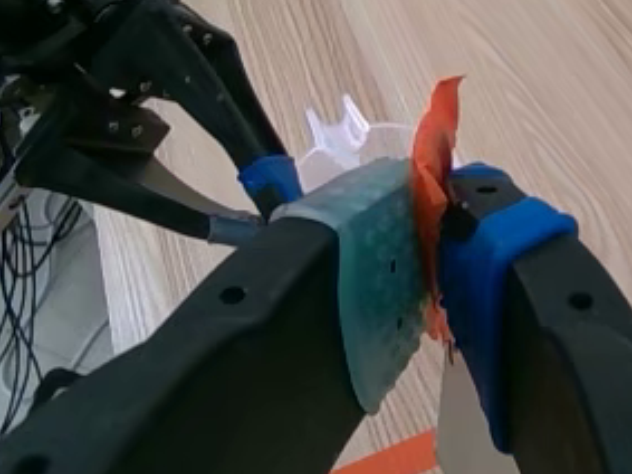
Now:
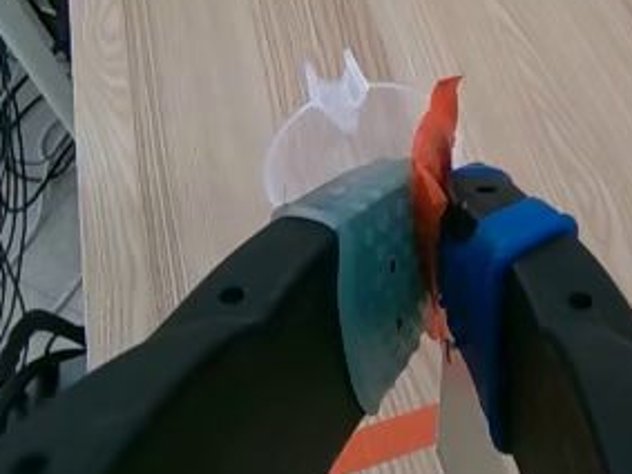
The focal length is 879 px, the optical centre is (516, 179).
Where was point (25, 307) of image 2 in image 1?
[41, 369]
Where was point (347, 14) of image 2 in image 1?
[340, 61]
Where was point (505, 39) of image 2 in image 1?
[492, 72]
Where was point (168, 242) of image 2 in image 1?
[189, 288]
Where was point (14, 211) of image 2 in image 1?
[23, 276]
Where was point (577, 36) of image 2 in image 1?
[559, 65]
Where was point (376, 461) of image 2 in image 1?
out of view
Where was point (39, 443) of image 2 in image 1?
on the gripper
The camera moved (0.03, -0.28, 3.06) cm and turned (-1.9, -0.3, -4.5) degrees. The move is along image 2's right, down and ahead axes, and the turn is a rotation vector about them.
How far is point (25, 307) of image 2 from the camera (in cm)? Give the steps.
Match in image 1: (41, 369)
Lens distortion: too large to triangulate
Estimated depth: about 136.0 cm
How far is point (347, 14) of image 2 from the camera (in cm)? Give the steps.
Match in image 1: (340, 61)
Lens distortion: small
Corrected for the turn = (340, 61) rotated by (1.9, 0.3, 4.5) degrees = (355, 18)
Shift in x = 355 - 347 = 8 px, too small to triangulate
Estimated depth: about 59.8 cm
